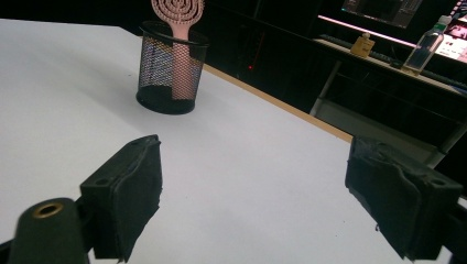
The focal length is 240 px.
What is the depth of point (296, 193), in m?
0.255
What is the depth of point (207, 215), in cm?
19.8
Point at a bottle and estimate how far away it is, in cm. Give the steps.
Pixel: (430, 41)
Edges: (420, 40), (436, 50)
Size in the image = sqrt((436 - 420)^2 + (50 - 40)^2) = 19 px
Physical size: about 7.8 cm
Distance from the camera = focal length * physical size / size in the image = 240 * 7.8 / 19 = 98.5 cm
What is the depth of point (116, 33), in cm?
57.3
